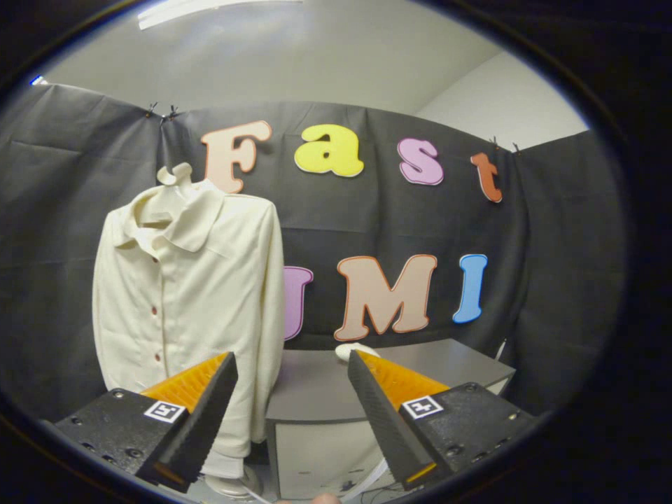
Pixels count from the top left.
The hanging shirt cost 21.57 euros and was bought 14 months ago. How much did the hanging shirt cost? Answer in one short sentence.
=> The shirt cost 21.57 euros.
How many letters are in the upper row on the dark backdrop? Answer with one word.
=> Four
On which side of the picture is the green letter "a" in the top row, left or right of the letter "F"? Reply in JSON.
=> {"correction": "The letter \"a\" is yellow, not green", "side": "right"}
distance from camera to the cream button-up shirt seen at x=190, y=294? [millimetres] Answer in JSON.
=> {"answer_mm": 300}
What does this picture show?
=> A fisheye view past two gripper jaws shows a cream button-up shirt on a hanger beside a grey cabinet, in front of a black curtain with colourful letters.
